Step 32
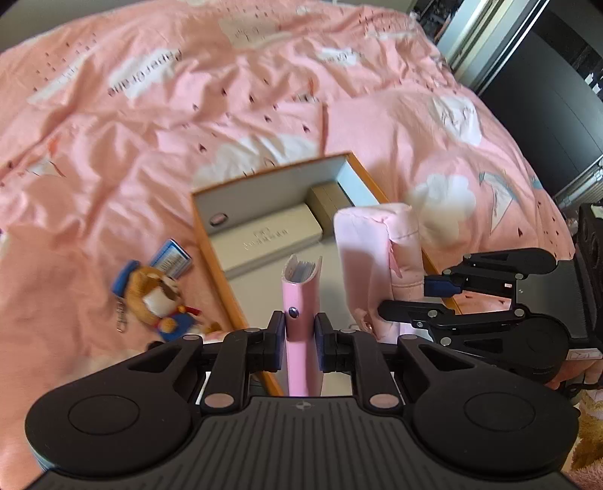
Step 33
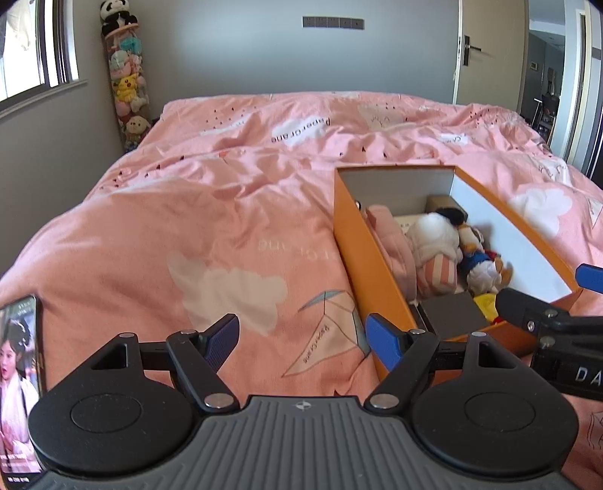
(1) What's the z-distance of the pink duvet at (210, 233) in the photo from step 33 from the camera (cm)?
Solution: The pink duvet at (210, 233) in the photo from step 33 sits about 38 cm away.
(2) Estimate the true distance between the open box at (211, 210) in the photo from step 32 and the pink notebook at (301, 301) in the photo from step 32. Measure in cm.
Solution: About 22 cm, straight-line.
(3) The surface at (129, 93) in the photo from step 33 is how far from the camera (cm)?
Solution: Somewhere near 144 cm.
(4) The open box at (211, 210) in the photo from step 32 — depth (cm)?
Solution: It's about 31 cm away.
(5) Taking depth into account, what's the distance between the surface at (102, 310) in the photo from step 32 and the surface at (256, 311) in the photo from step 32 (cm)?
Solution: Around 19 cm, point to point.
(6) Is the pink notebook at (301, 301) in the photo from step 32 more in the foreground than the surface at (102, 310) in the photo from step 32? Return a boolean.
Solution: true
